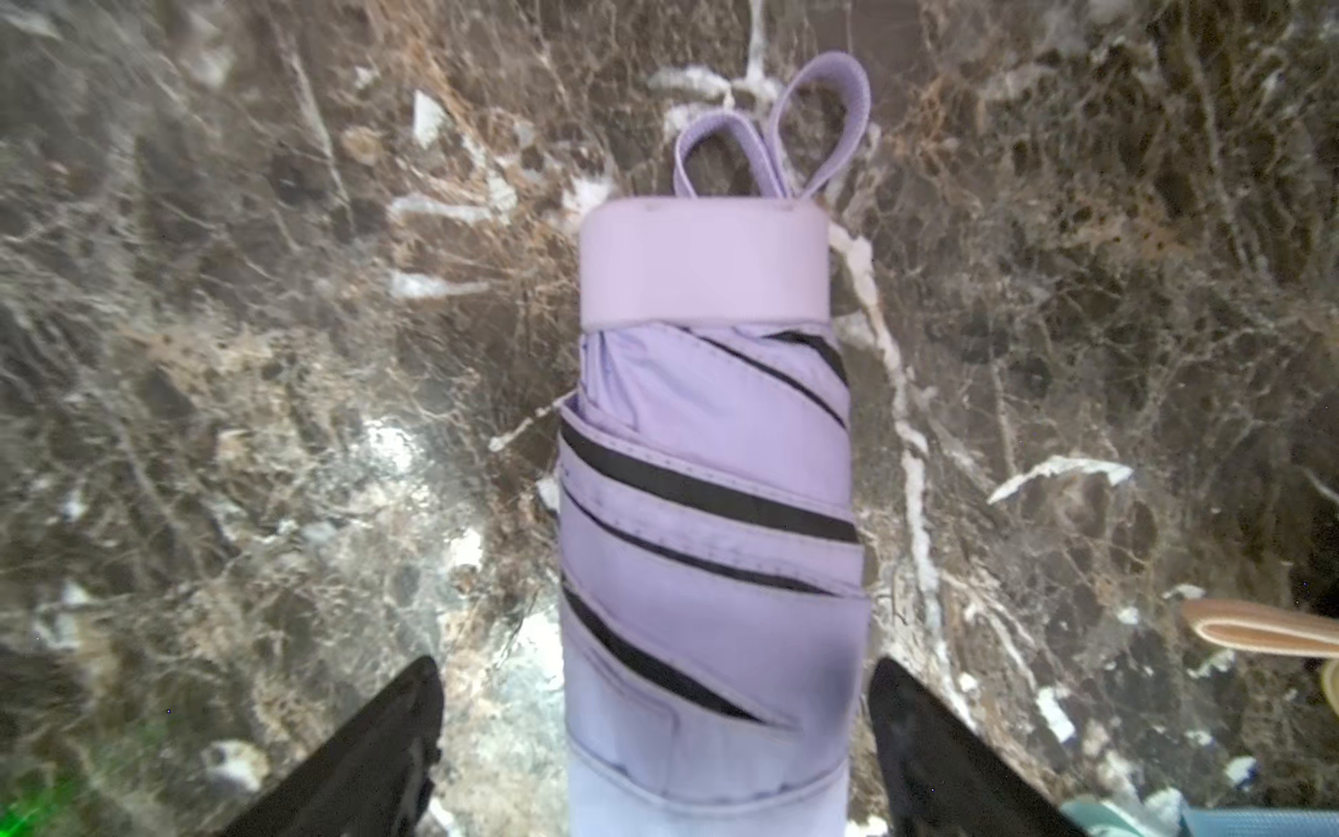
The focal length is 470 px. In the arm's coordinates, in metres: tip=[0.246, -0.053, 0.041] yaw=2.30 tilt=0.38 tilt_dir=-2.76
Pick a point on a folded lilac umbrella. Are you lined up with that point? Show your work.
Folded lilac umbrella: pixel (710, 508)
Going straight down, the gripper lands at: (654, 682)
Offset right in the image: about 0.010 m
Offset up in the image: about 0.035 m
Image right, in the arm's axes = (cos(yaw), sin(yaw)) = (cos(2.30), sin(2.30)) = (-0.666, 0.746)
Image up, in the arm's axes = (-sin(yaw), cos(yaw)) = (-0.746, -0.666)
Move = offset right * image right + offset up * image up = 0.010 * (-0.666, 0.746) + 0.035 * (-0.746, -0.666) = (-0.033, -0.016) m
New position = tip + move = (0.246, -0.053) + (-0.033, -0.016) = (0.213, -0.069) m
Distance to move = sqrt((-0.033)^2 + (-0.016)^2) = 0.037 m
Lined up (within 0.02 m)? 0.037 >= 0.02, so no
